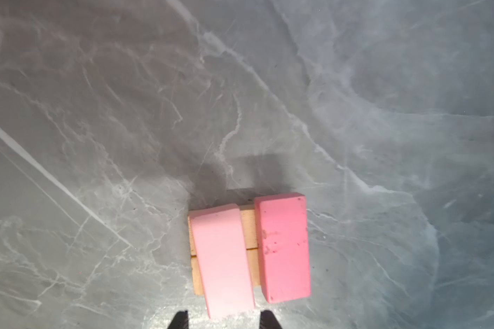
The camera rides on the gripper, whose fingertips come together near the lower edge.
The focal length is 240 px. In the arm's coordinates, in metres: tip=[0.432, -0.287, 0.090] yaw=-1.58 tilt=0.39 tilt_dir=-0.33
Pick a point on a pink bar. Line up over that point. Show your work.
Pink bar: at (217, 223)
Where the gripper would land: (212, 274)
Gap right in the picture: about 0.004 m
Gap up in the picture: about 0.029 m
Picture right, in the arm's axes = (cos(yaw), sin(yaw)) = (cos(-1.58), sin(-1.58)) = (-0.009, -1.000)
Picture up, in the arm's axes = (-sin(yaw), cos(yaw)) = (1.000, -0.009)
Move = gap right * picture right + gap up * picture up = 0.004 * (-0.009, -1.000) + 0.029 * (1.000, -0.009) = (0.029, -0.004) m
Target = tip + move = (0.432, -0.287) + (0.029, -0.004) = (0.461, -0.291) m
Length of the move = sqrt(0.029^2 + (-0.004)^2) = 0.029 m
Already lined up (within 0.02 m)? 0.029 >= 0.02, so no
